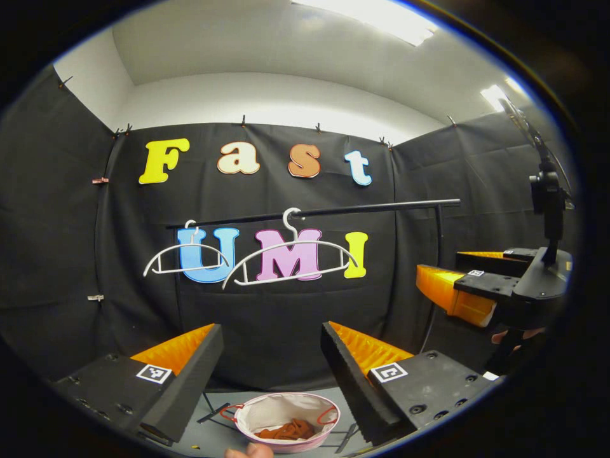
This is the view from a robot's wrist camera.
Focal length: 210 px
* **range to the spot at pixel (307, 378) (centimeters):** 97.7
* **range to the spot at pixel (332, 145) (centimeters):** 126.8
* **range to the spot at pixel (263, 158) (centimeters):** 109.6
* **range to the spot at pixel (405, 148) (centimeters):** 134.9
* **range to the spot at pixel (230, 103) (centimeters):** 124.0
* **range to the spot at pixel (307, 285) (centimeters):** 101.5
